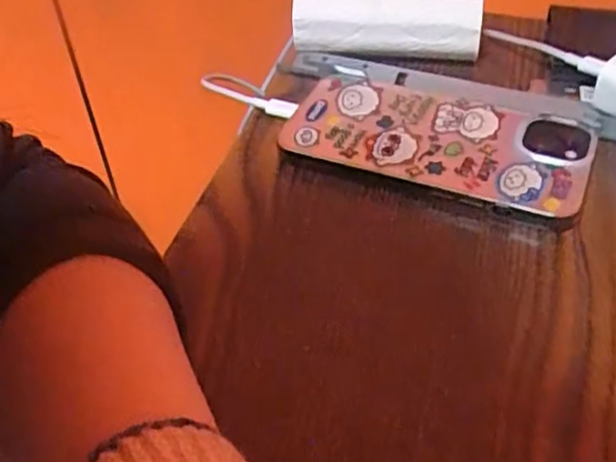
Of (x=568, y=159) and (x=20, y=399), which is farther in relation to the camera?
(x=568, y=159)

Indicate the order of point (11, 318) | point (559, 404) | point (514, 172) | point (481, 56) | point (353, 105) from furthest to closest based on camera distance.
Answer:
1. point (481, 56)
2. point (353, 105)
3. point (514, 172)
4. point (559, 404)
5. point (11, 318)

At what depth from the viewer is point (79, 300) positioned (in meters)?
0.203

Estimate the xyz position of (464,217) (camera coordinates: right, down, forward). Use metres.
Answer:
(0.069, -0.006, 0.300)

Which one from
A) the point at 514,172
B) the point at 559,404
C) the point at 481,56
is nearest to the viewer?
the point at 559,404

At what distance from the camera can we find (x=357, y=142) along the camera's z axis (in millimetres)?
322

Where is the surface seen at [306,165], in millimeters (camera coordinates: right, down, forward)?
(-1, -31, 324)

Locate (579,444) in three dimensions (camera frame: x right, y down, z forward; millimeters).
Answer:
(91, 72, 227)

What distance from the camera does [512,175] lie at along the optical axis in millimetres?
298

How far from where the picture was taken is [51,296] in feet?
0.658

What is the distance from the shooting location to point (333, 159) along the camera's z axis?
0.320 meters

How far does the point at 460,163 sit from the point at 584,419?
0.124 meters

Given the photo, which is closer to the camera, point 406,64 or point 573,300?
point 573,300

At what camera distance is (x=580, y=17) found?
0.385 metres

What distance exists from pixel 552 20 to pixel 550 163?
0.413 feet

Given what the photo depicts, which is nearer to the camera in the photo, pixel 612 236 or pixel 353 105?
pixel 612 236

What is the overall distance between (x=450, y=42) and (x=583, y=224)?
123 mm

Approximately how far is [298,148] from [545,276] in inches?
4.98

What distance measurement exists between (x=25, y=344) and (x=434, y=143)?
0.649 feet

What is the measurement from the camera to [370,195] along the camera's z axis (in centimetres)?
31.5

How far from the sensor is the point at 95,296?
0.205 meters

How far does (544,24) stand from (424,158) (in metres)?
0.146

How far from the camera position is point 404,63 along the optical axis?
14.53 inches
